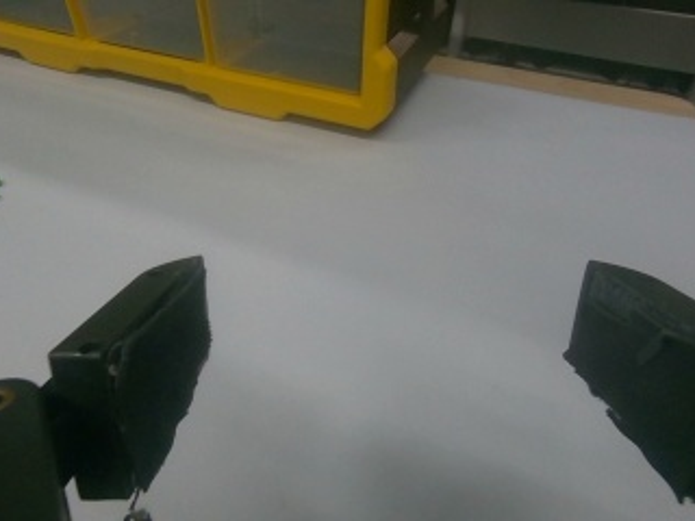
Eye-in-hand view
| nearer of the surface at (x=578, y=461) and the surface at (x=87, y=35) | the surface at (x=578, y=461) |
| nearer of the surface at (x=413, y=176) and the surface at (x=546, y=394) | the surface at (x=546, y=394) |
| nearer of the surface at (x=326, y=498) and the surface at (x=74, y=155) | the surface at (x=326, y=498) |
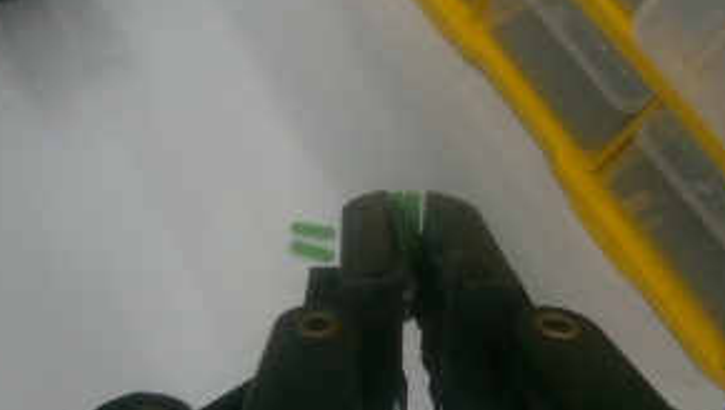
| nearer of the surface at (x=36, y=151) and the surface at (x=416, y=293) | the surface at (x=416, y=293) |
| nearer of the surface at (x=3, y=393) and the surface at (x=111, y=161) | the surface at (x=3, y=393) |
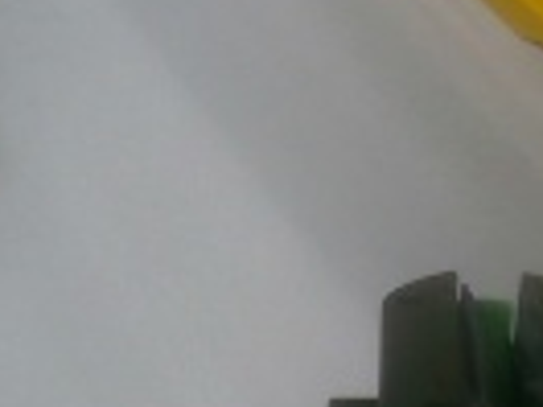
| nearer of the surface at (x=487, y=252) and the surface at (x=76, y=162) | the surface at (x=487, y=252) |
| nearer of the surface at (x=244, y=6) and the surface at (x=491, y=170) | the surface at (x=491, y=170) |
